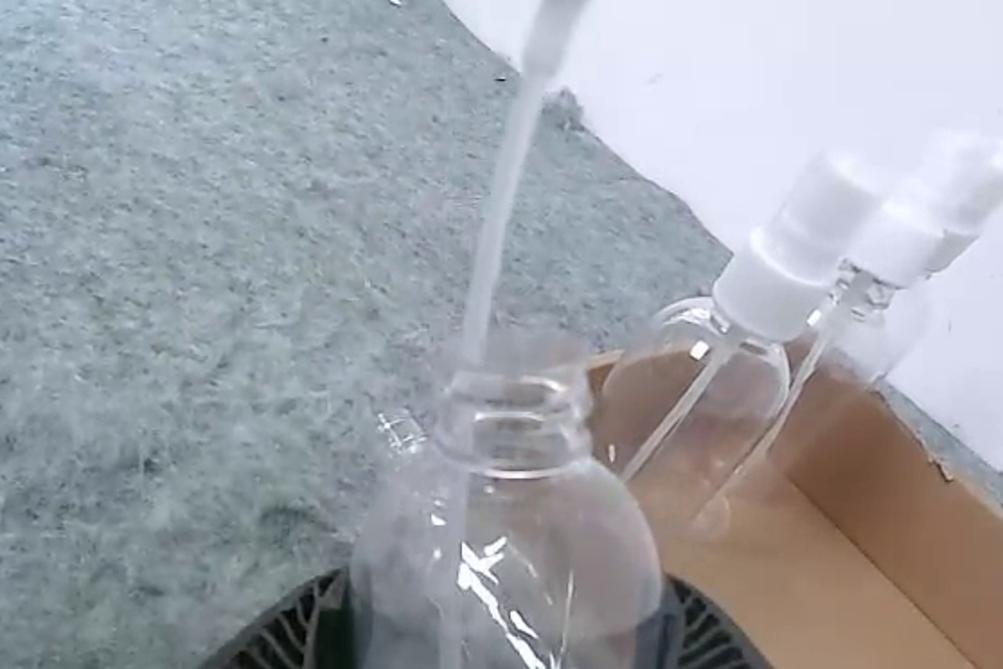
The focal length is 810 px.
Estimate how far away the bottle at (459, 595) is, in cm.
12.5
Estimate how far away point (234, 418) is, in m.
0.28
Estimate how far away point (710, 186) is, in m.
0.57
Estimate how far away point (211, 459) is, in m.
0.26
